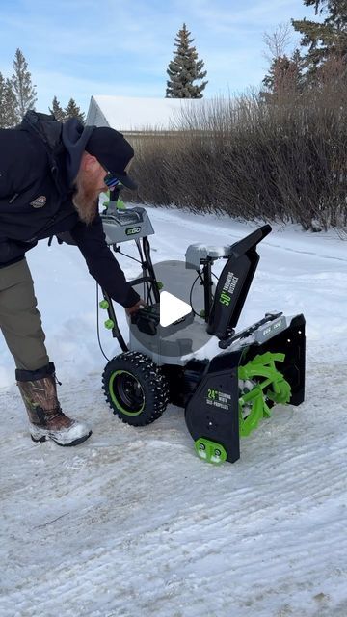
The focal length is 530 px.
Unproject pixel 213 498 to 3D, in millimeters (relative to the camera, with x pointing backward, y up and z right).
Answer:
(-2322, -839, 176)

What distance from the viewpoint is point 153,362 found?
291 centimetres

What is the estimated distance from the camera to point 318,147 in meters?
9.20

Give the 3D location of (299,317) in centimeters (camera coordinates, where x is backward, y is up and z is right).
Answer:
(-293, -5, 70)

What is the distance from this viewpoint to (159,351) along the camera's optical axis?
2922 millimetres

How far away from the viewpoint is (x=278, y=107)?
10633 millimetres

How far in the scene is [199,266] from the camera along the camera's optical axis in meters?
2.90

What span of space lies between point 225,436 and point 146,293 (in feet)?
3.62

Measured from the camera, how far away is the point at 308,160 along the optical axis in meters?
9.55

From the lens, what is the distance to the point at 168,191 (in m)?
17.0

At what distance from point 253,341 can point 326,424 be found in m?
0.75

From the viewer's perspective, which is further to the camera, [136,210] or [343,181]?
[343,181]

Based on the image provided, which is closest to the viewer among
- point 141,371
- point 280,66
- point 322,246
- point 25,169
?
point 25,169

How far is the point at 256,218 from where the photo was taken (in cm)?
1175

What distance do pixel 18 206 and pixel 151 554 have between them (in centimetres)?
161

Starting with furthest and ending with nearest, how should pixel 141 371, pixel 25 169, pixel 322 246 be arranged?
pixel 322 246 → pixel 141 371 → pixel 25 169

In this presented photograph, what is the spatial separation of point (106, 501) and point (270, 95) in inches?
431

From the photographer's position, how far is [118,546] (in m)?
2.08

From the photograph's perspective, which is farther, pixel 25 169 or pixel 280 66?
pixel 280 66

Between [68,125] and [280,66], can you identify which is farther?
[280,66]

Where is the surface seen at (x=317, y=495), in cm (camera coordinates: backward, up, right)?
(-231, -82, 63)

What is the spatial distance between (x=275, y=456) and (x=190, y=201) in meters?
13.0

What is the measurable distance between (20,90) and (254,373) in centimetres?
7205
